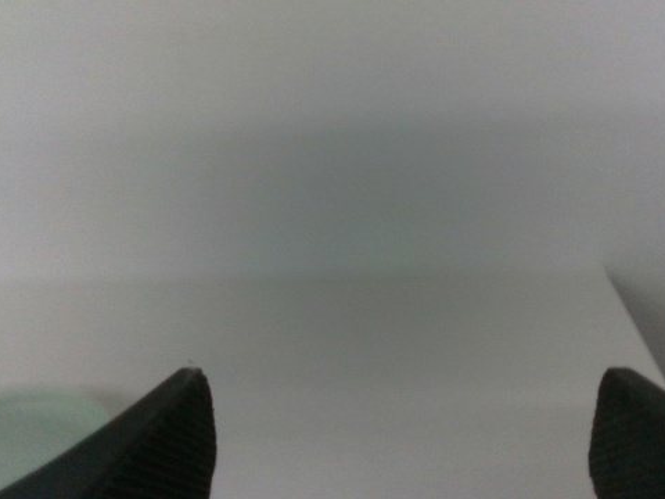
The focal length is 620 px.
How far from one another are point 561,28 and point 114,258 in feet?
1.649

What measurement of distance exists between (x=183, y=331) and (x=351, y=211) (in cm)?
20.6

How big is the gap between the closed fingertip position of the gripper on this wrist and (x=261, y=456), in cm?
38.3

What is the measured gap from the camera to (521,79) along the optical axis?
56.7 cm

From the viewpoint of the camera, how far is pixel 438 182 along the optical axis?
0.618 m

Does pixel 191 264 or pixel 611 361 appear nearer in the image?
pixel 611 361

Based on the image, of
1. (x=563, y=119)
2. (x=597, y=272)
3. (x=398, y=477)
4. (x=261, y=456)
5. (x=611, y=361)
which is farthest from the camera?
(x=597, y=272)

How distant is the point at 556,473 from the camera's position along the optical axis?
0.439 meters

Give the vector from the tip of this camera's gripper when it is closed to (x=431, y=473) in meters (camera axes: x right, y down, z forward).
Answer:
(0.059, 0.128, 0.329)

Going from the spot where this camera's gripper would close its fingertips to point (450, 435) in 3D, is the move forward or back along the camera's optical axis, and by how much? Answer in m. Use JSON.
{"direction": "forward", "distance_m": 0.359}

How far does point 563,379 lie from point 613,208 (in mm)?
197

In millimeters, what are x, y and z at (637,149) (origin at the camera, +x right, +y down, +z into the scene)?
(291, -96, 587)

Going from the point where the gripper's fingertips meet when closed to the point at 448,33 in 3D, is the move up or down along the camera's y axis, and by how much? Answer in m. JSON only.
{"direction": "up", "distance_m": 0.224}

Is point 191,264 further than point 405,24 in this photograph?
Yes

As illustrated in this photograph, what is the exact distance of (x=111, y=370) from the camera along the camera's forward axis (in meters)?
0.582

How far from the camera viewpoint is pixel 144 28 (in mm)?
572

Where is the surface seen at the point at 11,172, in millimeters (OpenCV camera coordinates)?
(-321, -77, 647)

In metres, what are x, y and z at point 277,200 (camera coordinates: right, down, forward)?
(-0.056, -0.050, 0.640)

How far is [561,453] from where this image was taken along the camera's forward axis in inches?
17.88

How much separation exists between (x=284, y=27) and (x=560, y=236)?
34.1cm

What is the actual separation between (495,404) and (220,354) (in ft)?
0.832

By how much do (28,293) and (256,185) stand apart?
0.969ft

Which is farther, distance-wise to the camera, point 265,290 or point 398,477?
point 265,290

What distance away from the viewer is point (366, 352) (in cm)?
57.4

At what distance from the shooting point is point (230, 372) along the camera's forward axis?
565mm

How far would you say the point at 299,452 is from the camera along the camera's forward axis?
0.476 m

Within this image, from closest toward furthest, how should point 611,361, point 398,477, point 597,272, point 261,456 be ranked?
point 398,477 < point 261,456 < point 611,361 < point 597,272
